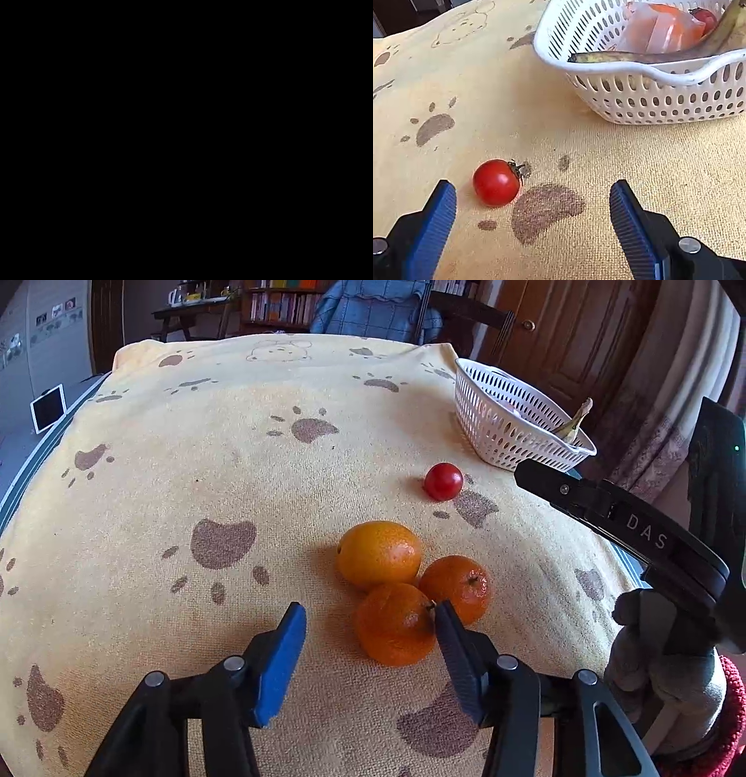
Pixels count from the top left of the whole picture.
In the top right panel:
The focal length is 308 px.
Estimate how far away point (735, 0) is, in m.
0.130
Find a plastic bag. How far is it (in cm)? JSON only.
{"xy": [663, 27], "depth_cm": 19.1}
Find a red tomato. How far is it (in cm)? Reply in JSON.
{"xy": [496, 182], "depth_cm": 17.9}
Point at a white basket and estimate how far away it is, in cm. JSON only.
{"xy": [673, 76], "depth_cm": 11.4}
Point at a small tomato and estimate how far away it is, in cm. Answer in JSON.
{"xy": [705, 17], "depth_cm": 21.3}
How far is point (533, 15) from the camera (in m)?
0.395
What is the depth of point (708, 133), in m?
0.168
